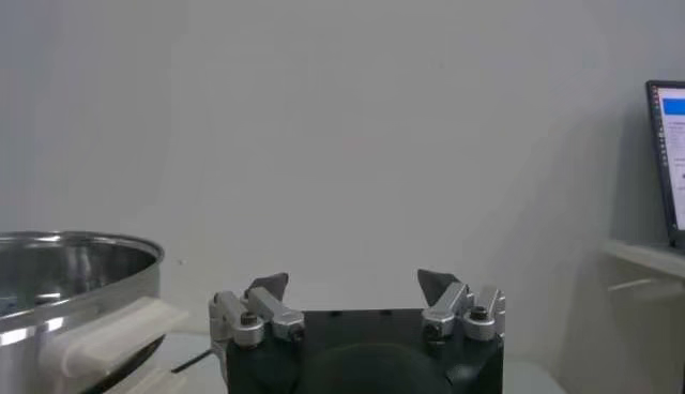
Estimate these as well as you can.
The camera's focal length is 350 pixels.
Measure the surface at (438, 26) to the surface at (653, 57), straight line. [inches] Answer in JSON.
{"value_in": 13.3}

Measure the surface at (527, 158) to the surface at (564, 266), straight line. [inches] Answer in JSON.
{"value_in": 7.4}

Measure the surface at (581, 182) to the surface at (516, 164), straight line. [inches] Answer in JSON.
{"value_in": 4.3}

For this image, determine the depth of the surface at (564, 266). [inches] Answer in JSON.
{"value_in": 22.8}

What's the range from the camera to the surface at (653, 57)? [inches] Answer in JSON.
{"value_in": 21.5}

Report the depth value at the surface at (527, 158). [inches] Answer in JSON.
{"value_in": 22.4}

